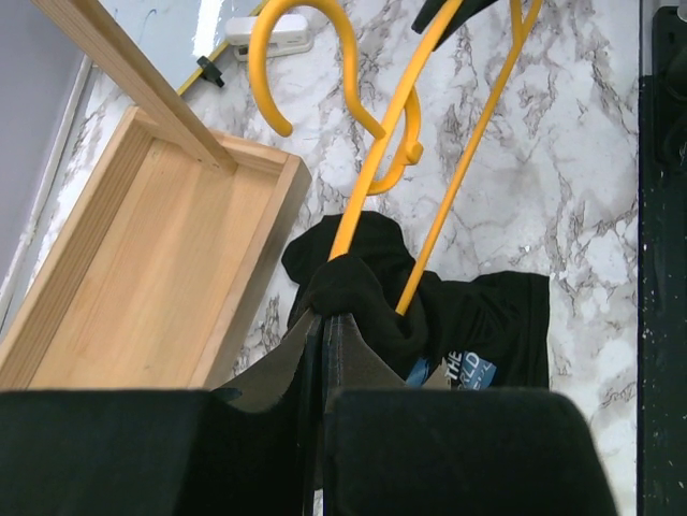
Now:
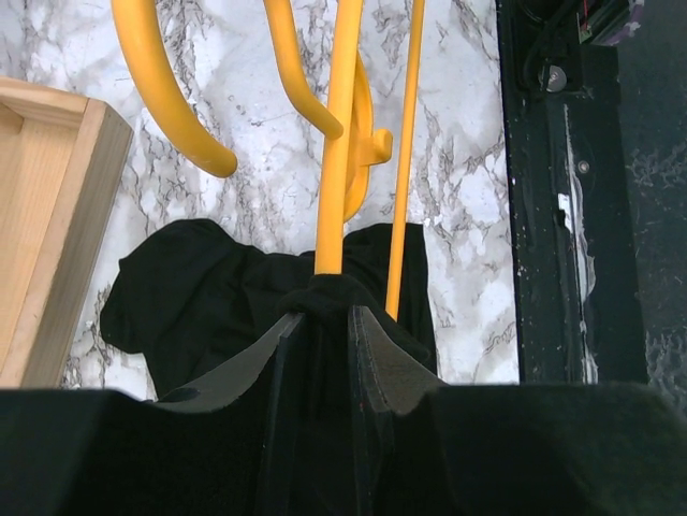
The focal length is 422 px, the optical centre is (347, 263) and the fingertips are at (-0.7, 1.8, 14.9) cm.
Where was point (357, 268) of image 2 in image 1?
[487, 305]
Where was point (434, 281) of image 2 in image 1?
[554, 330]
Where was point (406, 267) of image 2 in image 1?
[529, 312]
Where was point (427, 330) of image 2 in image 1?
[542, 374]
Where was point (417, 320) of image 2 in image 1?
[533, 363]
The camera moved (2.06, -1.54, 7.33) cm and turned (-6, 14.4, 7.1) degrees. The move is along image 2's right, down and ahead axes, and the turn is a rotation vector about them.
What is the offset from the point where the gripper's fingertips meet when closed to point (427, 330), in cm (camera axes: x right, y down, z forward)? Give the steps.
Match in image 1: (542, 374)
Lens distortion: small
Without the rotation = (542, 374) rotated by (6, -14.4, -7.1) degrees = (430, 305)
Disparity in y = 305 - 330 = -25 px
Pixels from centre = 305 - 263 = 42 px
Depth = (focal length · move down - pixels from centre · move ahead) / disparity = (422 · (-1.54) - 42 · 7.33) / (-25) = (-649.88 - 307.86) / (-25) = -957.74 / (-25) = 38.3 cm
Right of the camera = (x - centre x) · depth / focal length = (427 - 347) · 38.3 / 422 = 7.3 cm
Down from the camera = (y - centre y) · depth / focal length = (330 - 263) · 38.3 / 422 = 6.1 cm
Offset = (right, down, depth) - fingertips = (7.3, 6.1, 38.3) - (-0.7, 1.8, 14.9) = (8.0, 4.3, 23.4) cm
If I closed now, would that point be between the fingertips? no
